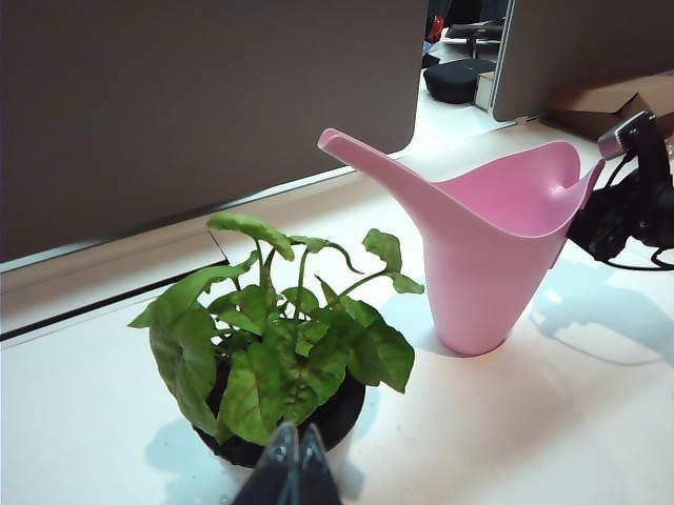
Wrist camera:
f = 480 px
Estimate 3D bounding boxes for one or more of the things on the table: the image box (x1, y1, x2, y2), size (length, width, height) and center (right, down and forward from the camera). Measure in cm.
1. green potted plant: [130, 213, 423, 467], [41.5, 17.3, 27.7], [-8.5, 2.4, 45.4] cm

